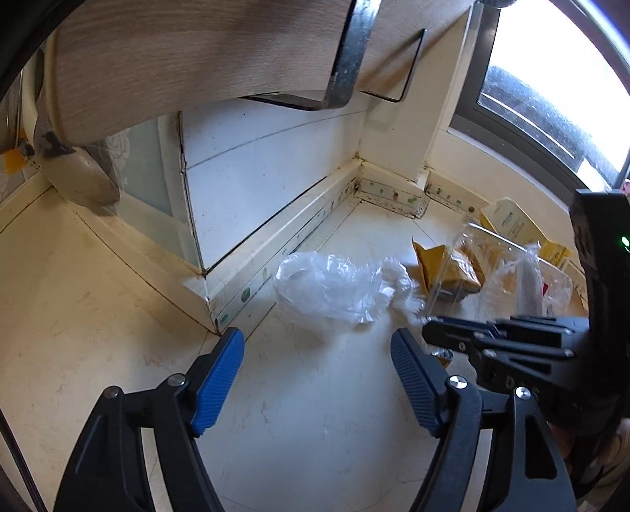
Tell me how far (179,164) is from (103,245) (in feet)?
0.625

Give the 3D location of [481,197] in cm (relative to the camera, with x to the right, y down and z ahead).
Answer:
(26.6, -9.6, 32.3)

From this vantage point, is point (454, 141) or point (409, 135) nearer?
point (409, 135)

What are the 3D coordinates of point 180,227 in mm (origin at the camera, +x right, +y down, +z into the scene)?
(-69, -16, 114)

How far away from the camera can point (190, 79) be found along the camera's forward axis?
0.163 feet

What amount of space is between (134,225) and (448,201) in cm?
41.3

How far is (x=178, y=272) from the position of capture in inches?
5.29

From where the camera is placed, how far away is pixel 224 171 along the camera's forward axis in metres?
0.120

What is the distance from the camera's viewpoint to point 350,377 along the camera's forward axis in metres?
0.145

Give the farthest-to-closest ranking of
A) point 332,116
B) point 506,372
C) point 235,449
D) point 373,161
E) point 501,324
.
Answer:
point 373,161
point 332,116
point 501,324
point 235,449
point 506,372

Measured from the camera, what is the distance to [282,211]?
7.66 inches

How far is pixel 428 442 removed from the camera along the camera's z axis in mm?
114

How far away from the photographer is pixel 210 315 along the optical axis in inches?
5.30

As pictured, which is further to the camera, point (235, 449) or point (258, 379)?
point (258, 379)

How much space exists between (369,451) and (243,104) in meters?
0.202

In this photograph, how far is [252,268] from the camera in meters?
0.165

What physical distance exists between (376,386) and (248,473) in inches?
3.86
